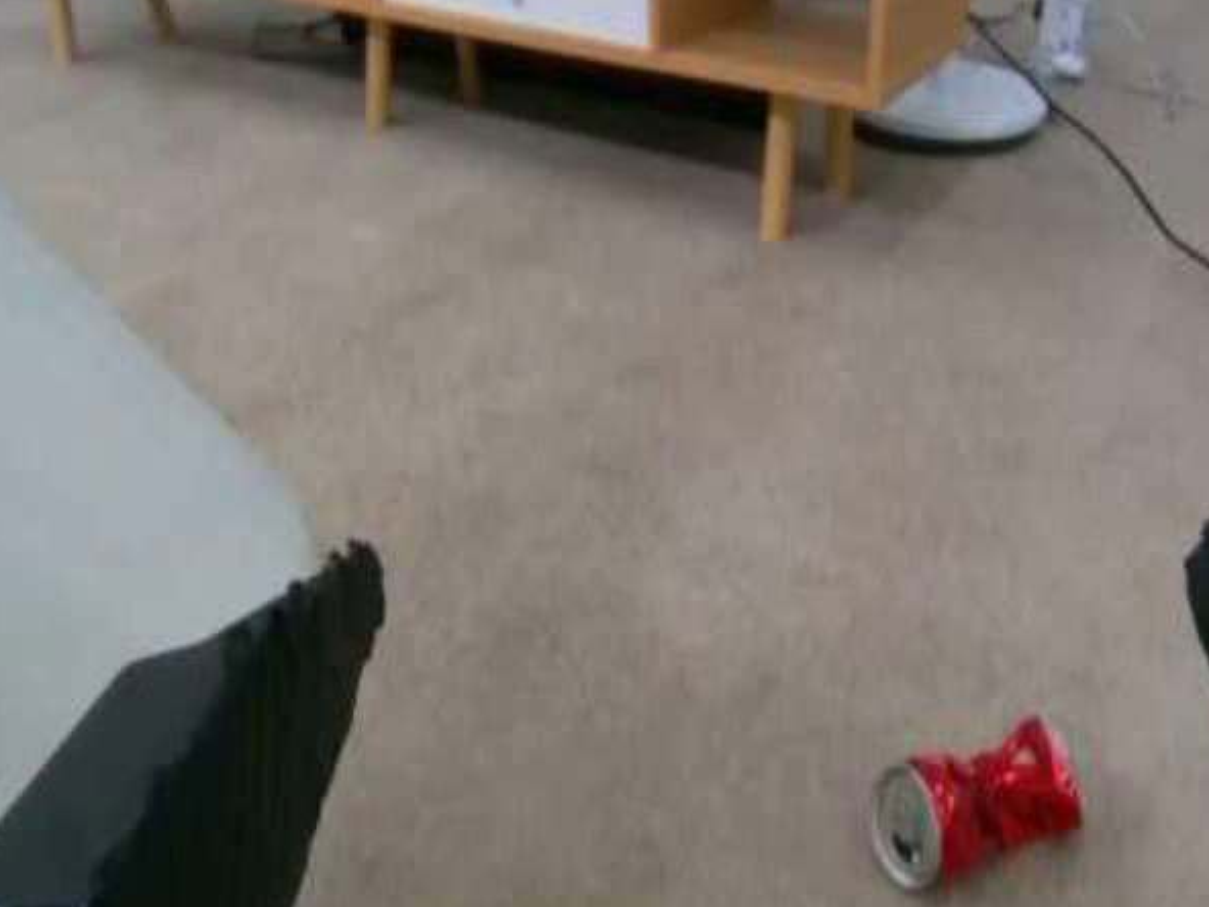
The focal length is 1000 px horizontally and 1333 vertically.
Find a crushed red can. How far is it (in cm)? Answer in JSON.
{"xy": [975, 801], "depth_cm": 56.9}
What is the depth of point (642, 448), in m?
0.92
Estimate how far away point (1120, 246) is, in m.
1.26
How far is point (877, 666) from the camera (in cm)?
71.3
